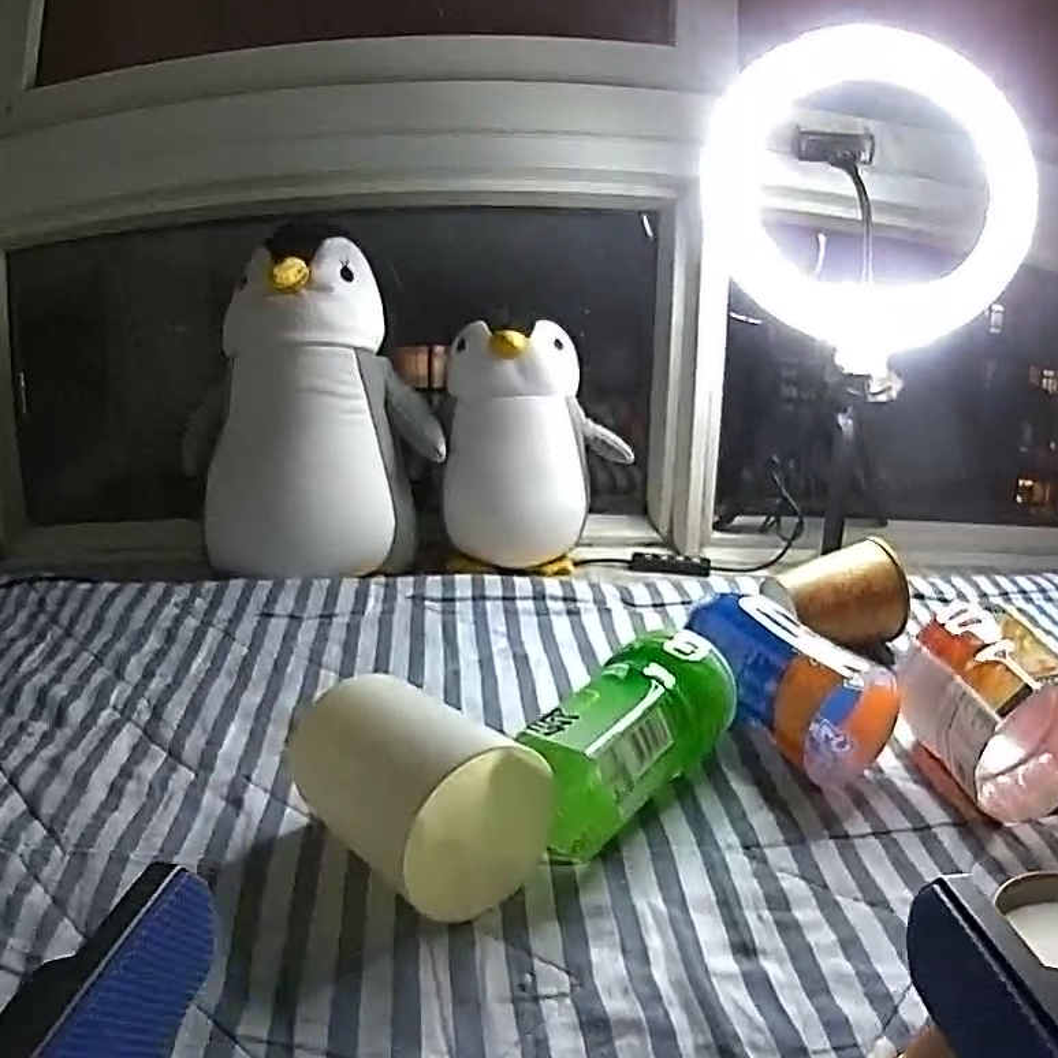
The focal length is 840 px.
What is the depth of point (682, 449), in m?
0.74
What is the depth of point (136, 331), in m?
0.69
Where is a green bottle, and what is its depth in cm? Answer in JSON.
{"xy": [644, 725], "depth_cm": 35.4}
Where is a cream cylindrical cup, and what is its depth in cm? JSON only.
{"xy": [447, 804], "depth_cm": 28.6}
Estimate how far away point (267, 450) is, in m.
0.60
